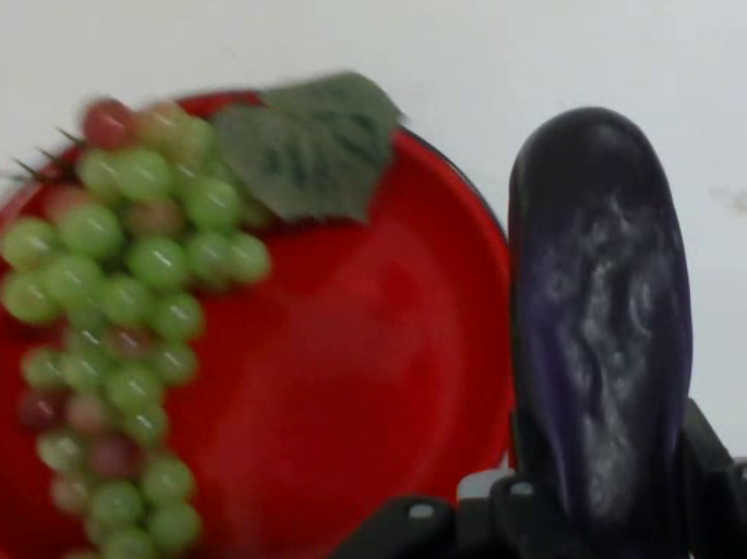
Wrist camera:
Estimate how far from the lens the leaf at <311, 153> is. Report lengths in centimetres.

38.8 cm.

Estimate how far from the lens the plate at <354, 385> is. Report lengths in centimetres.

40.5 cm.

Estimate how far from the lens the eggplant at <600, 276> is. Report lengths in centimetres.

17.5 cm.

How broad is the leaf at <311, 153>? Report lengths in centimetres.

7.1 cm.

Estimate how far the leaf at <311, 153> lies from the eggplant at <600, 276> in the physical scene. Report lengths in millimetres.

242 mm.

